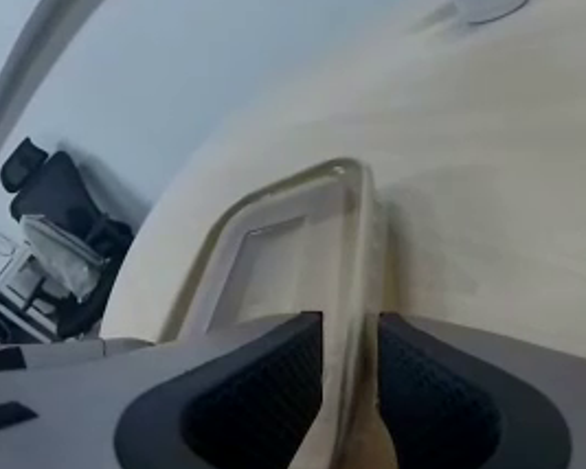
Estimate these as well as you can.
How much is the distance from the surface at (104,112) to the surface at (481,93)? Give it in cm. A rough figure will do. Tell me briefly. Straight line: 167 cm.
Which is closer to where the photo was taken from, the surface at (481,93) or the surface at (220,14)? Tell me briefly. The surface at (481,93), I think.
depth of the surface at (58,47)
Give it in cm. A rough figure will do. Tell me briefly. It's about 122 cm away.
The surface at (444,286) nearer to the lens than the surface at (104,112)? Yep.
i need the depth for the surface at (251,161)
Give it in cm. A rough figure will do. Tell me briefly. 38 cm or so.
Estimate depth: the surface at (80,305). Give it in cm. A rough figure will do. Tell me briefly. The camera is 148 cm from the surface at (80,305).
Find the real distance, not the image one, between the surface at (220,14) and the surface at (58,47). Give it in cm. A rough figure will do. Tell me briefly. 84 cm or so.
